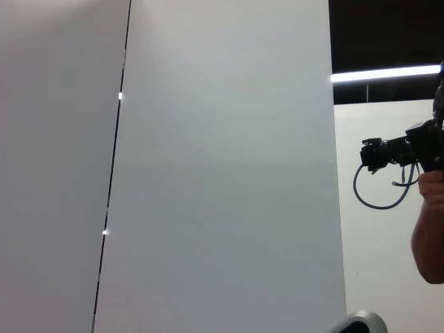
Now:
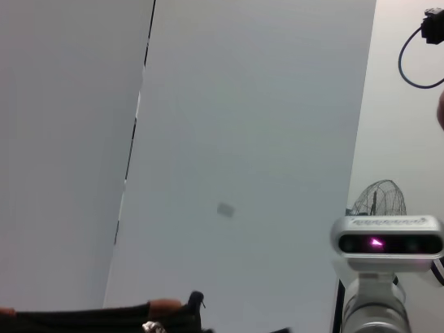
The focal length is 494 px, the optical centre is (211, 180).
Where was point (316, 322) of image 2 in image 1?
out of view
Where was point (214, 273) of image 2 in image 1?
out of view
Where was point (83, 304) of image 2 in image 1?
out of view
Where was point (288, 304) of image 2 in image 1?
out of view
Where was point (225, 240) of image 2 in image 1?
out of view
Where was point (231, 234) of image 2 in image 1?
out of view
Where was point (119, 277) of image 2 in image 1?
out of view
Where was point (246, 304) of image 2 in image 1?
out of view
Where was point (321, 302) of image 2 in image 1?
out of view
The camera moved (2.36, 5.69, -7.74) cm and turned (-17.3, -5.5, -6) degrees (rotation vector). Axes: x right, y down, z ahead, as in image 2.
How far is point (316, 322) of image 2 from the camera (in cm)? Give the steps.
Match in image 1: out of view, so can't triangulate
Estimated depth ≈ 81.9 cm
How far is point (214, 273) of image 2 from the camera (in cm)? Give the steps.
Match in image 1: out of view, so can't triangulate
Estimated depth ≈ 86.5 cm
